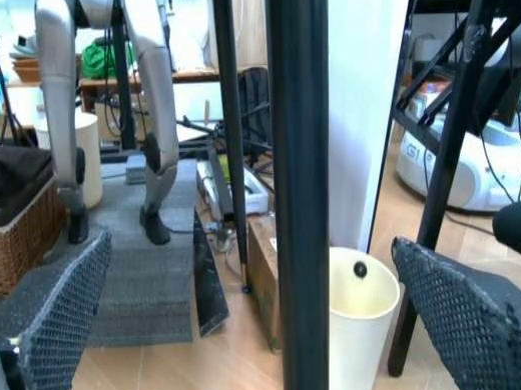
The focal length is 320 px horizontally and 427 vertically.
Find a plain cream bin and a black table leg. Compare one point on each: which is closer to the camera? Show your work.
Plain cream bin: pixel (363, 301), depth ≈ 86.3 cm
Black table leg: pixel (296, 23), depth ≈ 22.7 cm
Comparison: 22.7 < 86.3
Closer: black table leg
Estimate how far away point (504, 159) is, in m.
1.432
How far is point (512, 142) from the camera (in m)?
1.538
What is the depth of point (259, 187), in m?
1.604
